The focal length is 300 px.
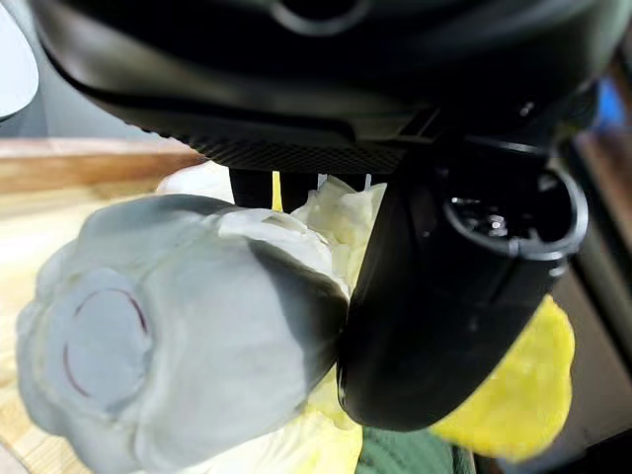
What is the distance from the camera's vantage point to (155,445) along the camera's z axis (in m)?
0.063

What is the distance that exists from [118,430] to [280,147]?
0.229 ft

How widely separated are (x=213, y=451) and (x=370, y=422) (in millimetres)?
37

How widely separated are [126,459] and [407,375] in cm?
6.3

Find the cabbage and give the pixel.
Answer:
[178,336]

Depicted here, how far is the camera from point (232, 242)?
0.071 metres

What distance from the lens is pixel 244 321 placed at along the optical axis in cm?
6.5

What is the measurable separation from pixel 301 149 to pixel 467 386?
62 millimetres

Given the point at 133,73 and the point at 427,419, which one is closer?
the point at 133,73

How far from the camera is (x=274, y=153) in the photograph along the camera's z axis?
73 millimetres

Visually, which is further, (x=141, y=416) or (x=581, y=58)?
(x=141, y=416)

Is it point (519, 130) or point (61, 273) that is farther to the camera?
point (61, 273)

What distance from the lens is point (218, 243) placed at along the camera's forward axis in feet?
0.231

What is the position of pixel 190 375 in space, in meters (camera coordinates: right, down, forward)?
(-0.030, 0.026, 0.063)

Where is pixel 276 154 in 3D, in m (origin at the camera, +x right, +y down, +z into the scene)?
(-0.014, -0.023, 0.073)

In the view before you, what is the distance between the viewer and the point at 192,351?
63mm

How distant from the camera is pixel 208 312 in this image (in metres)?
0.064

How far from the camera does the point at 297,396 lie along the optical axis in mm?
70
